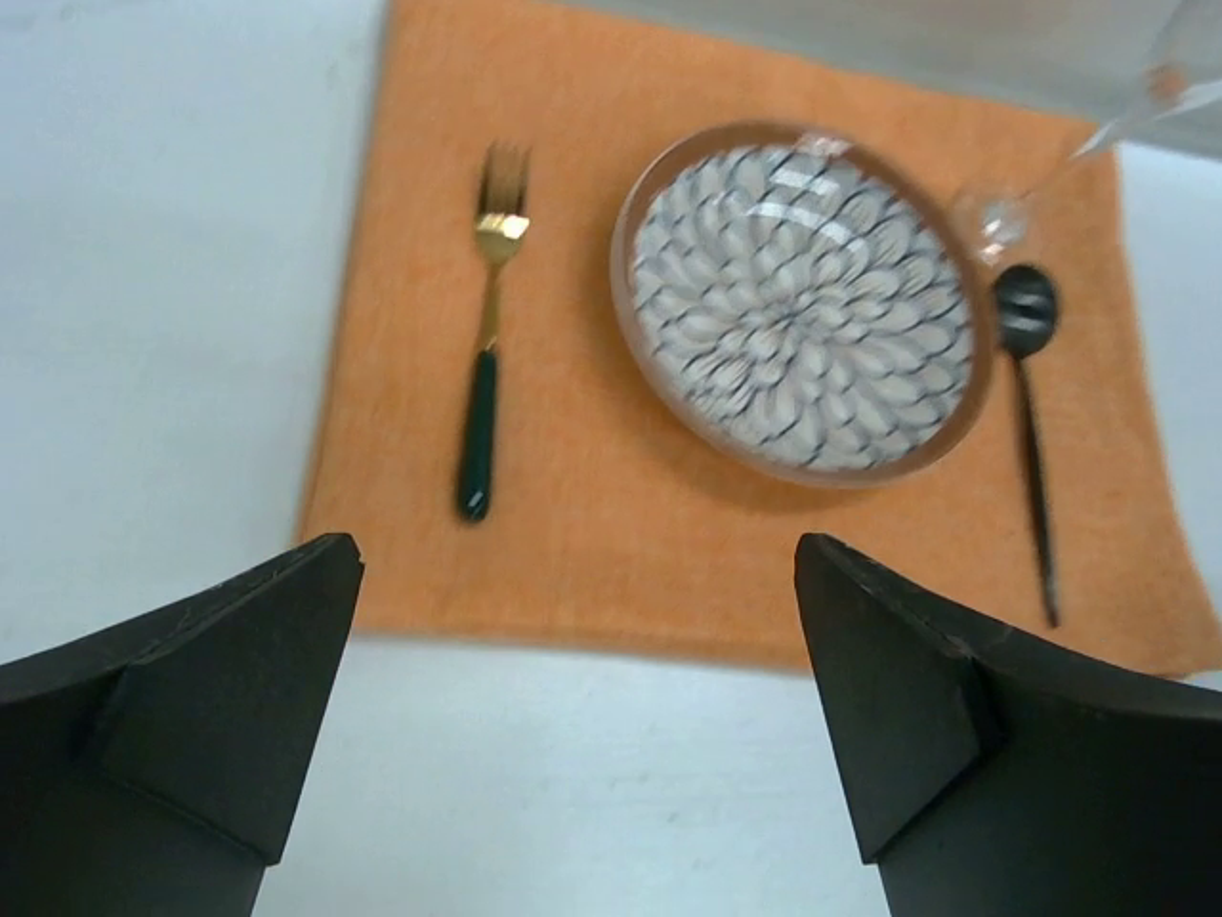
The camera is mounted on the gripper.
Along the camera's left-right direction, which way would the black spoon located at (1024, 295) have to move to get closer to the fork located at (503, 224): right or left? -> left
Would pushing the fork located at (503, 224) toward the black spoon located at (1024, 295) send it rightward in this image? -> yes
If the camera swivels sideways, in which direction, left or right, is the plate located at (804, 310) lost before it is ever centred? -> left
